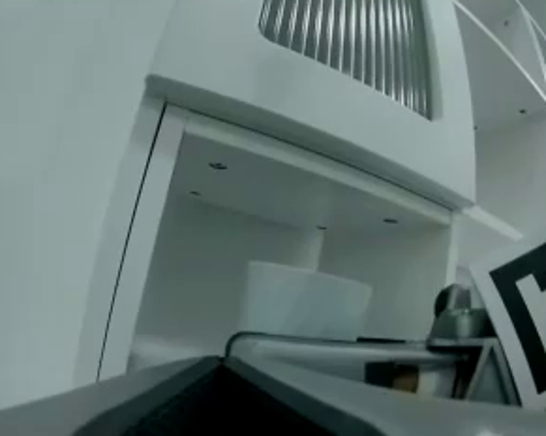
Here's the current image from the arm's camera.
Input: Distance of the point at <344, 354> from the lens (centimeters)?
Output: 11.6 centimeters
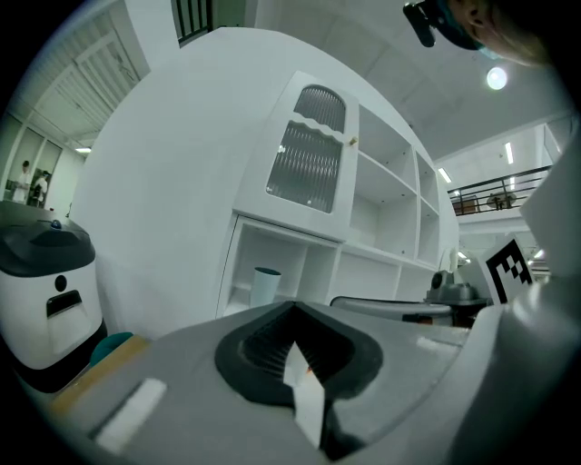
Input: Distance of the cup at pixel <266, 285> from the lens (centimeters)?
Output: 32.7 centimeters
